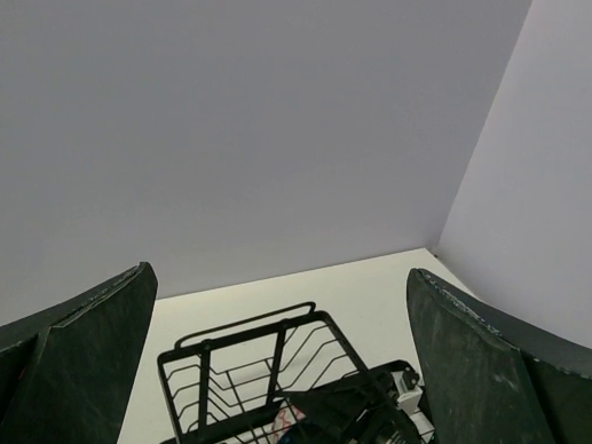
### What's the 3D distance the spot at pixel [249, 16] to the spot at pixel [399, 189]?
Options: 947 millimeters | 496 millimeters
496 millimeters

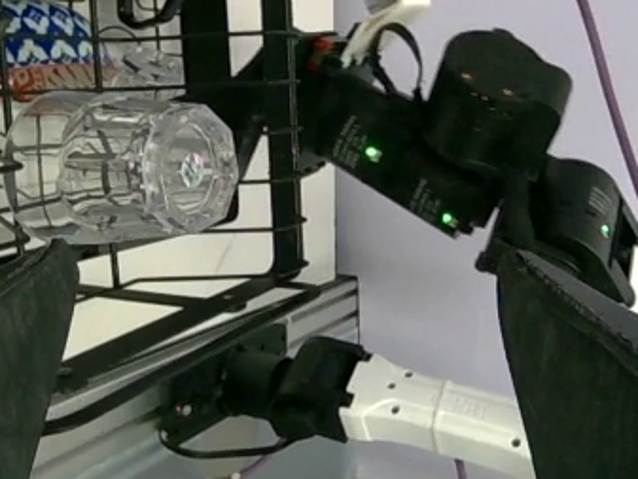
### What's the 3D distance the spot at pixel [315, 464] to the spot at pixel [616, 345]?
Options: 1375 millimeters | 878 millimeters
878 millimeters

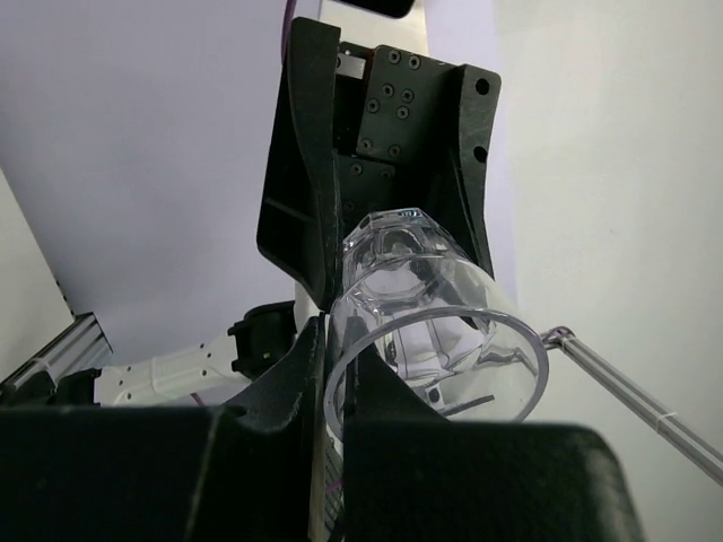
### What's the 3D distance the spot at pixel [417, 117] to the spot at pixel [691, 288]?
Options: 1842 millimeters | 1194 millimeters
1194 millimeters

